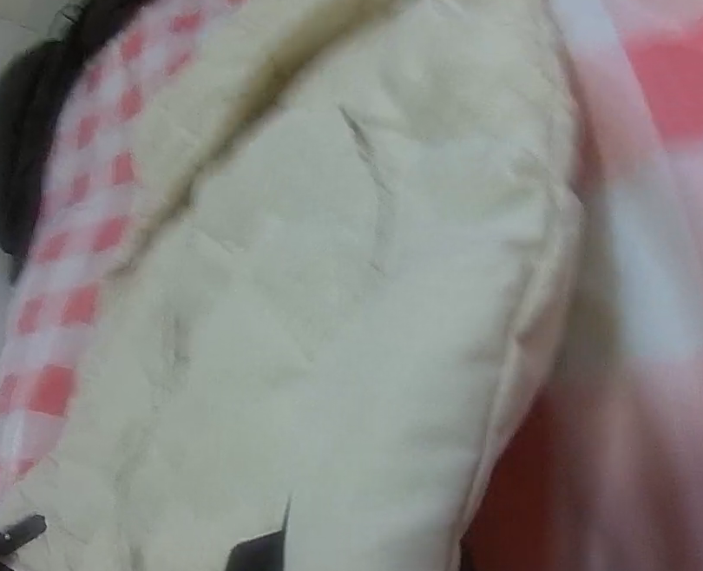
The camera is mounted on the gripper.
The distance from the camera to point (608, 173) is 12.9 centimetres.
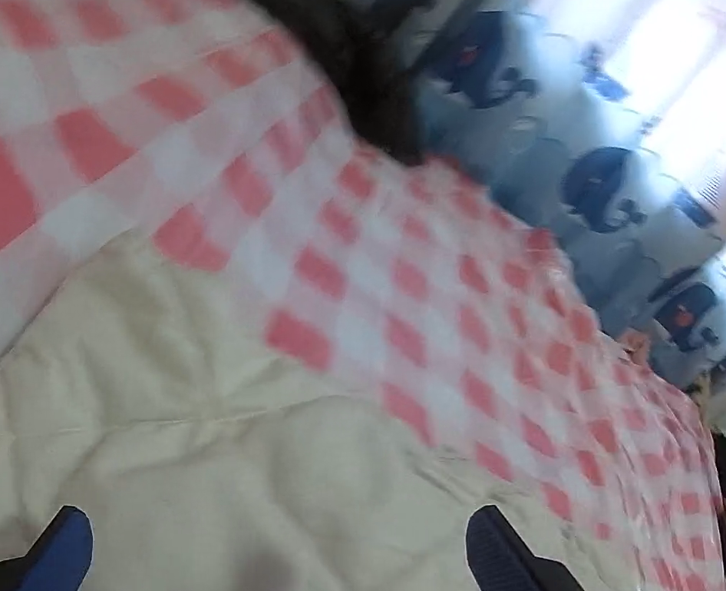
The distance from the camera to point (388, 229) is 56.4 centimetres.
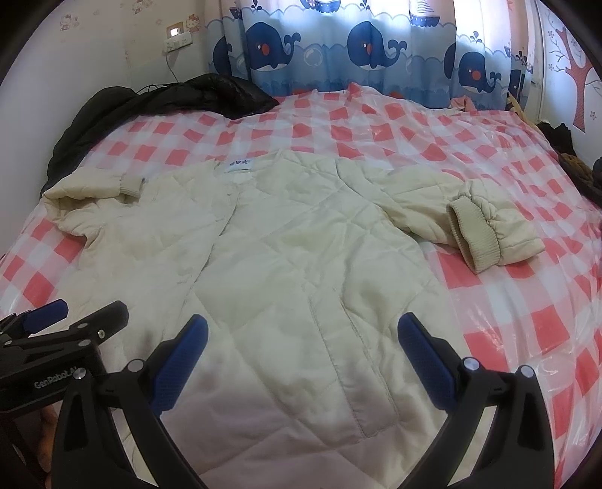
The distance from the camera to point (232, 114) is 63.2 centimetres.
